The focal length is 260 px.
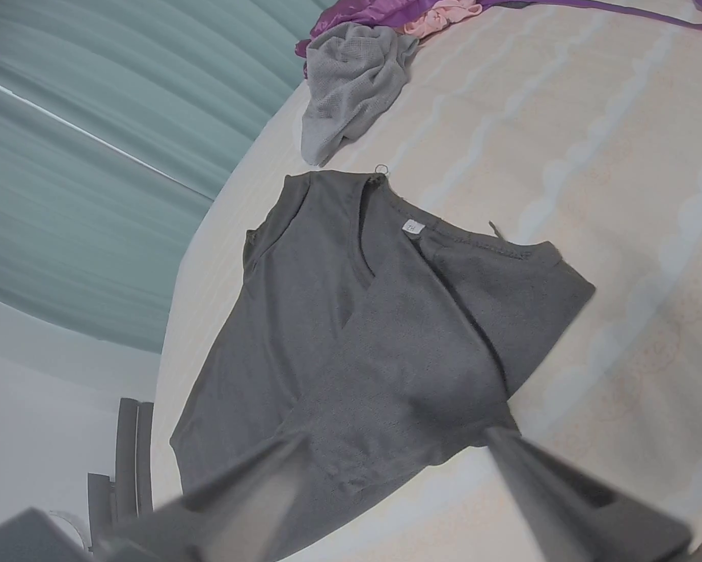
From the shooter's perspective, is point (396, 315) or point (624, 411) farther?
point (396, 315)

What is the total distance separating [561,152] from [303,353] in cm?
25.1

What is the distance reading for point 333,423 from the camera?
162 millimetres

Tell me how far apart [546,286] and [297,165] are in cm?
43.3

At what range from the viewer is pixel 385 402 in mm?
141

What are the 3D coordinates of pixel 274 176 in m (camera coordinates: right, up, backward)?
(-0.161, 0.214, -0.529)

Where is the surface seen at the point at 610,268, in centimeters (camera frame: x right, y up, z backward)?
(12.2, 0.9, -9.0)

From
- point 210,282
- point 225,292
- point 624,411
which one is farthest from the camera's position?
point 210,282

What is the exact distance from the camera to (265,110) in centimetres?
127.6

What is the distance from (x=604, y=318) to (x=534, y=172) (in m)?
0.103

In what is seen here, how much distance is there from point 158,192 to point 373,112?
162.6 centimetres

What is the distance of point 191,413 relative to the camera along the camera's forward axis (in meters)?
0.412

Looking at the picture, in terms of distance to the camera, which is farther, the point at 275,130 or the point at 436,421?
the point at 275,130

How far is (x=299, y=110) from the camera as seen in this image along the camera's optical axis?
66.5cm

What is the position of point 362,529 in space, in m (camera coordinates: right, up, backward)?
(0.002, -0.155, -0.125)

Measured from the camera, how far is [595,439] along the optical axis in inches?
2.70

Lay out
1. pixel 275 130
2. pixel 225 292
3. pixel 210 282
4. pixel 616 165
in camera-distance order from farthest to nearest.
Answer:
pixel 275 130, pixel 210 282, pixel 225 292, pixel 616 165

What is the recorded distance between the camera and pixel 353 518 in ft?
0.435

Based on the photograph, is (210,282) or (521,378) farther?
(210,282)

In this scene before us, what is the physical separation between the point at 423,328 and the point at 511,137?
0.154 m

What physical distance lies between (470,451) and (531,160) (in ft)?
0.589

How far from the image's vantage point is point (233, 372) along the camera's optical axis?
0.325 metres

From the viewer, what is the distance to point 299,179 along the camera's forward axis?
36.0 cm
